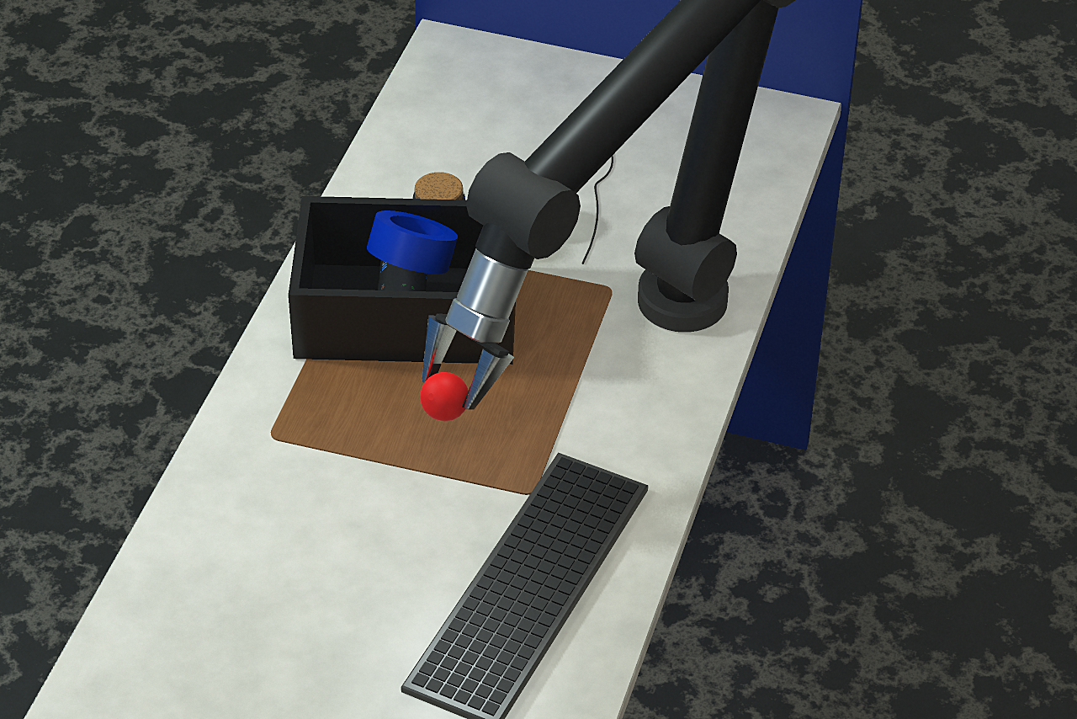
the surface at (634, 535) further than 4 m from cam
No.

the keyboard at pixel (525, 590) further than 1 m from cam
Yes.

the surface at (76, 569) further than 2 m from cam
Yes.

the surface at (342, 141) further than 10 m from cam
No.

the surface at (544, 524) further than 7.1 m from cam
No.

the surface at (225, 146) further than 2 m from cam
Yes.

